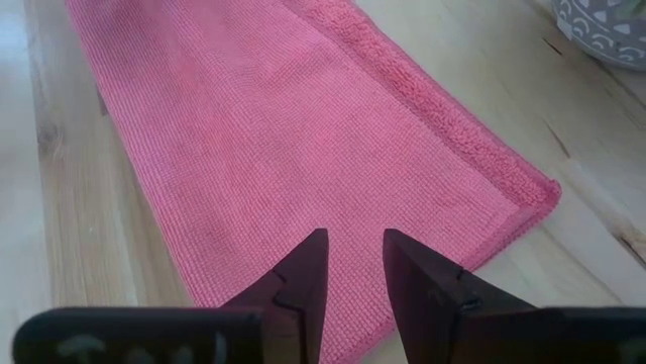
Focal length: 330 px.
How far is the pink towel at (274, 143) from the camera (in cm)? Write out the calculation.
Physical span ≈ 17.0 cm
Edges: (174, 258), (375, 29)
Span in pixels = sqrt((375 - 174)^2 + (258 - 29)^2) = 305 px
Depth = focal length * physical span / span in pixels = 330 * 17.0 / 305 = 18.4 cm
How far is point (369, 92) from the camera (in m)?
0.18
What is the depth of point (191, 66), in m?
0.20
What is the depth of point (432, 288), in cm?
6.8
